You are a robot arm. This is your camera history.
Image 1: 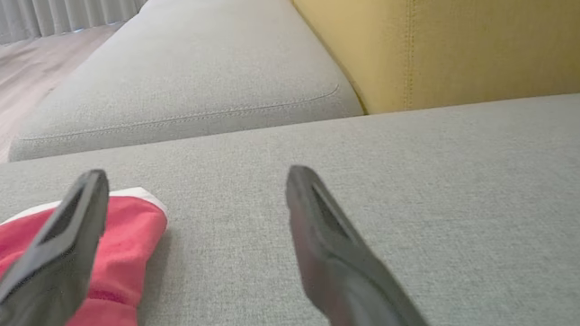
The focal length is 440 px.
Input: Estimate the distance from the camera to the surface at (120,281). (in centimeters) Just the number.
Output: 21.8
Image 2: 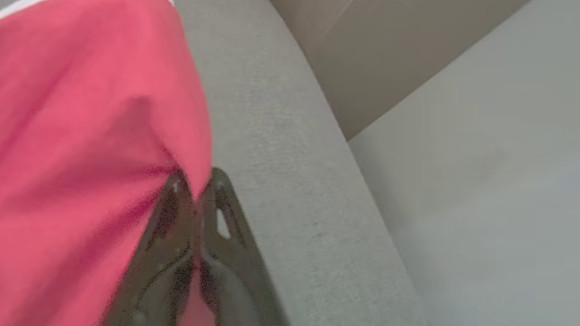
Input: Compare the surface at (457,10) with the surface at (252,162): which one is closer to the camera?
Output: surface at (252,162)
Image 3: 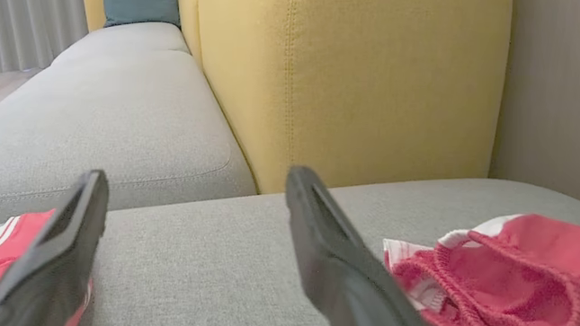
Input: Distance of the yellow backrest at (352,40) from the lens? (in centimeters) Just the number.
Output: 54.5
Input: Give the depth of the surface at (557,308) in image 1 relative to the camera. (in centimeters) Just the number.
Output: 23.8
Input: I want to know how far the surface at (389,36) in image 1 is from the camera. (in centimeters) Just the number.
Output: 59.4
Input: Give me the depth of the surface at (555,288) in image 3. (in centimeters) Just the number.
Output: 27.1
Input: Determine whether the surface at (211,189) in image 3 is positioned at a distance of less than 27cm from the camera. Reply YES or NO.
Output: NO
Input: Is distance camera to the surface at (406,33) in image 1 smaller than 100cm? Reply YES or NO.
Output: YES
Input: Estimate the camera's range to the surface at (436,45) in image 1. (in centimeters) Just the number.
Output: 56.6
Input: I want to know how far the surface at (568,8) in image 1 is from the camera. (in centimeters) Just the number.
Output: 54.9
